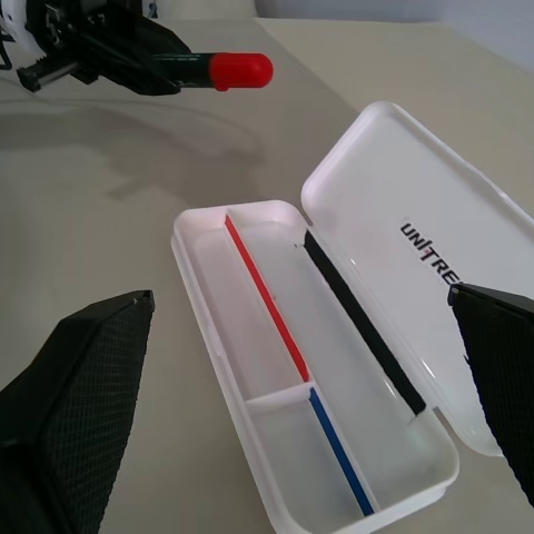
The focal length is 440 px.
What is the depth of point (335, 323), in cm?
27.2
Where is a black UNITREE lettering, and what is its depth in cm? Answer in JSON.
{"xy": [421, 244], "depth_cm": 24.3}
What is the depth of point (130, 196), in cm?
32.6
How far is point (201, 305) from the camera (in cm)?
24.2
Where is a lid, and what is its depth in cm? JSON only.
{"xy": [411, 223], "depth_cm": 24.9}
